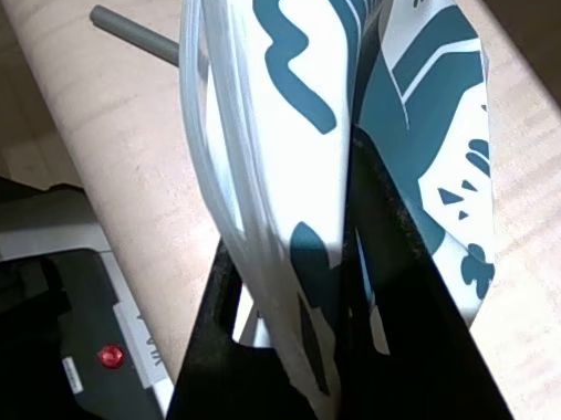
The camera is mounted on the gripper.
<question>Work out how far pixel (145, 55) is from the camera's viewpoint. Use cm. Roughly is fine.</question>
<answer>Its depth is about 34 centimetres.</answer>
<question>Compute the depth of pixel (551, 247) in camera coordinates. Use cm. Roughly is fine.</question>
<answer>Depth: 31 centimetres.</answer>
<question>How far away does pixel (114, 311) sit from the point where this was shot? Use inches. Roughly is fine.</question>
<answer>34 inches, roughly.</answer>
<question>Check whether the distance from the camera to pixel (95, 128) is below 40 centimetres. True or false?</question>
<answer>true</answer>
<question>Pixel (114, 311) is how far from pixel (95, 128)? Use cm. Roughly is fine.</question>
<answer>56 centimetres or so.</answer>
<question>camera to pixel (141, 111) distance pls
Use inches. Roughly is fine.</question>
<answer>Estimated at 13 inches.</answer>
